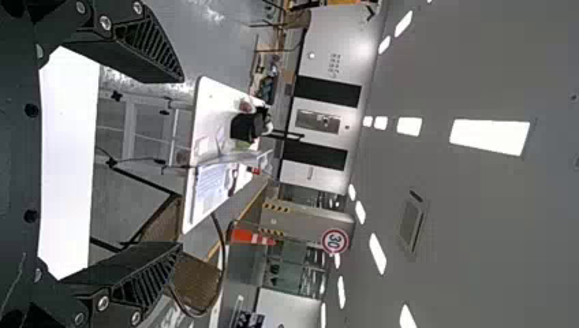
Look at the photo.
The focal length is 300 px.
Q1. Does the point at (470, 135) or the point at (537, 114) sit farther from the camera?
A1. the point at (470, 135)

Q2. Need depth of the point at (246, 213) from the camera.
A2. roughly 6.93 m

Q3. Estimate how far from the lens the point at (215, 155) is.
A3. roughly 1.31 m

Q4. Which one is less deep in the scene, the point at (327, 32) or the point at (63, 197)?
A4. the point at (63, 197)

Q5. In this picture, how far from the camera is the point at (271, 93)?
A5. roughly 5.51 m

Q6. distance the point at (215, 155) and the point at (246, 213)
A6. roughly 5.79 m

